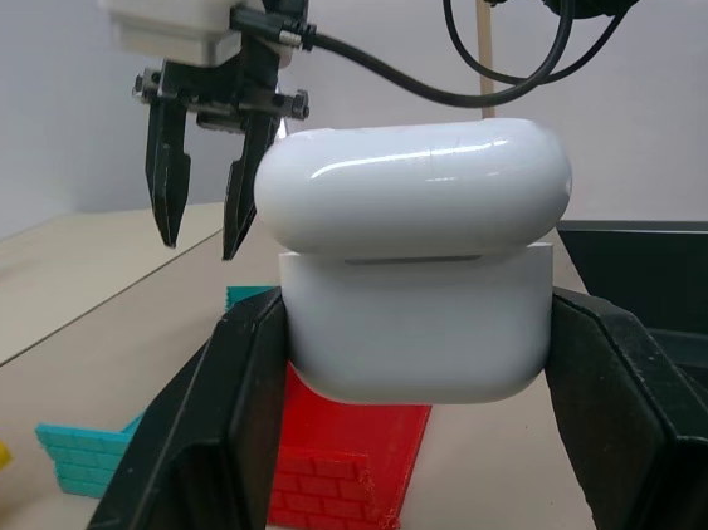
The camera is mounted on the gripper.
- Depth to the spot at (x=336, y=368), please. I need it in m. A rough figure will do. Return JSON.
- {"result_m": 0.09}
- How far is the case at (x=415, y=258) from where the picture was taken, in m? A rough figure will do. Return JSON.
- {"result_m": 0.08}
- Estimate how far from the lens the spot at (x=565, y=442) is. I need it in m. A rough figure will do. Return JSON.
- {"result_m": 0.08}
